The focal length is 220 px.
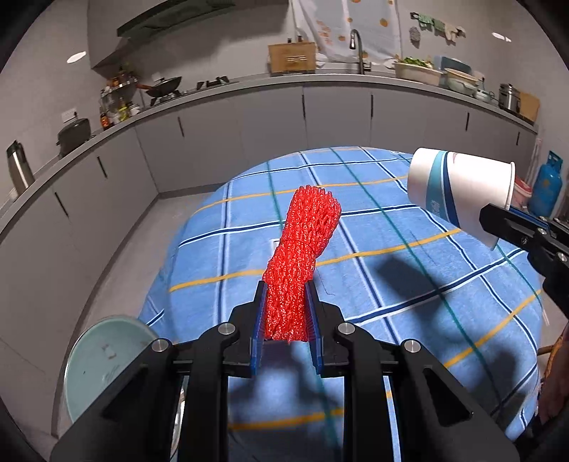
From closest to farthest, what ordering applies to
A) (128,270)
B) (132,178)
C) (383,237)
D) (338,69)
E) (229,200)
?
1. (383,237)
2. (229,200)
3. (128,270)
4. (132,178)
5. (338,69)

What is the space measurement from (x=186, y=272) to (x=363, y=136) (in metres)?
1.39

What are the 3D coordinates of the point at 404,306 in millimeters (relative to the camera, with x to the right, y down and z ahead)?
(125, 75, 195)

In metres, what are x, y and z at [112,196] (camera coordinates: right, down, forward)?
(-1.129, -0.242, 1.102)

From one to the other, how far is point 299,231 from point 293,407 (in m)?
0.14

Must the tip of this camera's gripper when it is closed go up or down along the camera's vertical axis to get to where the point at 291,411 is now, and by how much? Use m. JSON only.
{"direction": "down", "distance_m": 0.100}

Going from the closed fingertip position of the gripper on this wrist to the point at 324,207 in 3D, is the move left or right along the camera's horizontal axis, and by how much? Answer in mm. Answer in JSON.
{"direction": "right", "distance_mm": 28}

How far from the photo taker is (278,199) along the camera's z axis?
0.35 m

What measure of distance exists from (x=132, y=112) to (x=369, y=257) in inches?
76.06

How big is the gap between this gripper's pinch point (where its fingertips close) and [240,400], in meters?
0.10

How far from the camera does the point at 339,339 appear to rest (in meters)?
0.07

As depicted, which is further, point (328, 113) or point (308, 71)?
point (308, 71)

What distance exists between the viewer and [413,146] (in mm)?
1278

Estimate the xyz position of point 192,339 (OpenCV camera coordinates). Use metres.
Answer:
(-0.090, 0.102, 0.182)

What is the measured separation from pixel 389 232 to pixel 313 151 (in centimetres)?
29.5

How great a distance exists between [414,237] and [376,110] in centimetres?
125.0

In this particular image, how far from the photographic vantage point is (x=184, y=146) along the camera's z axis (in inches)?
53.99

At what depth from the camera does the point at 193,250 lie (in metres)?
0.28

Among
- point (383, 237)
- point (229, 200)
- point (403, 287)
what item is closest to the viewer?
point (403, 287)

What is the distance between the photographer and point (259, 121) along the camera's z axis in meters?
1.26

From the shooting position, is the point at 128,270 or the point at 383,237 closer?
the point at 383,237

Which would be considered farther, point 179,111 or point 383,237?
point 179,111

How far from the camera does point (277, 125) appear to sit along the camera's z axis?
1.27 m

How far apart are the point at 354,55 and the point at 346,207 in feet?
5.86

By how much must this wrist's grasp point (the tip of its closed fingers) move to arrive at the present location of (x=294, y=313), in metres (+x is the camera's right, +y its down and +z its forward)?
(0.005, 0.008, -0.020)

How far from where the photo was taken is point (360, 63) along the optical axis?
4.222ft

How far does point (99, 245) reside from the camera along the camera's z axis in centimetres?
98.0
